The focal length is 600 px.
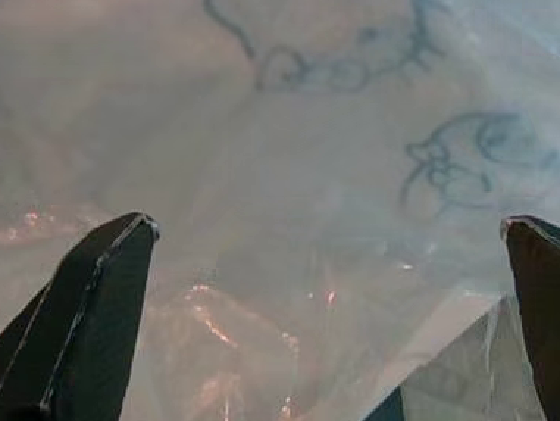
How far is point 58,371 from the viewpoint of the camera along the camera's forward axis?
0.070 metres

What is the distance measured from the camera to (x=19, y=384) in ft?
0.226

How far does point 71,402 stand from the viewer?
0.075m

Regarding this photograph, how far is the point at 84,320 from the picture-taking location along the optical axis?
0.253ft

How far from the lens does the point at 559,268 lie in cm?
9.0

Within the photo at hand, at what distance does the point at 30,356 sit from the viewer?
0.236 feet

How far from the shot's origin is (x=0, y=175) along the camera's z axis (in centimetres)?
15.9

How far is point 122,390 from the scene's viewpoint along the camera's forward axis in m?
0.097
